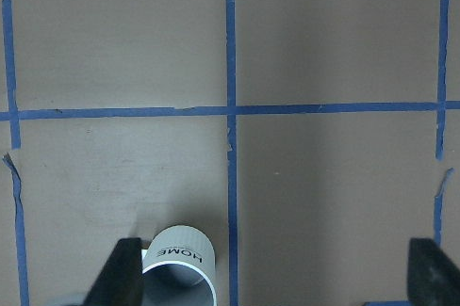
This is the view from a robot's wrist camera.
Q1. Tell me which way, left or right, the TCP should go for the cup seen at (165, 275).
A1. Left.

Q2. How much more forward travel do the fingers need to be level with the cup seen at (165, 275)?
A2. 31.8 centimetres.

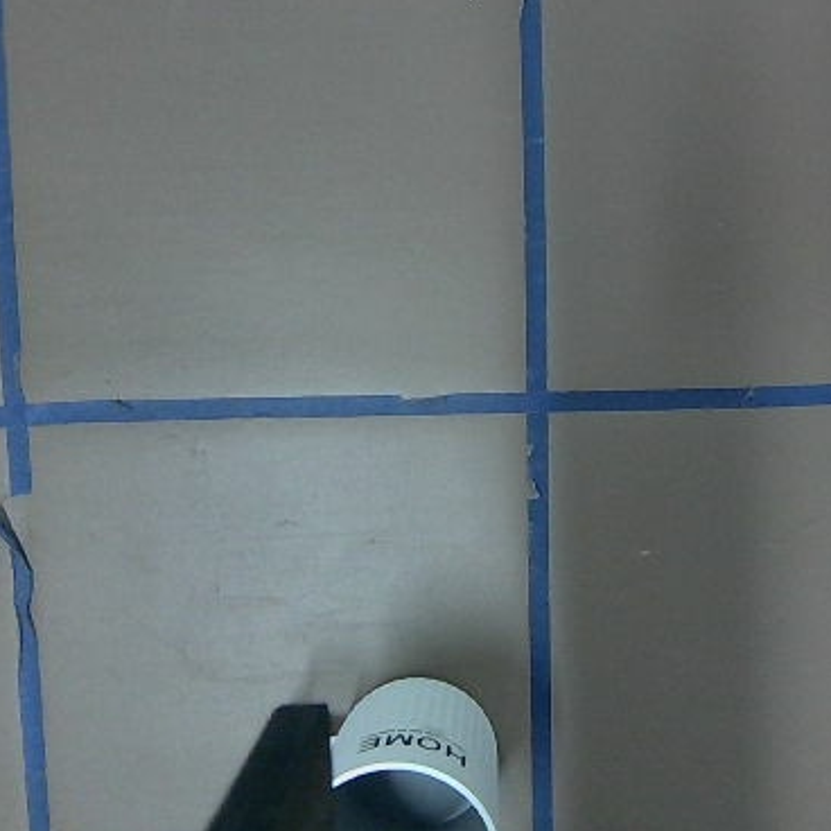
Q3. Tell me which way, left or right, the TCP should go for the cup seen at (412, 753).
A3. Left.

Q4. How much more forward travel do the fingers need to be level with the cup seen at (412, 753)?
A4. 25.6 centimetres.

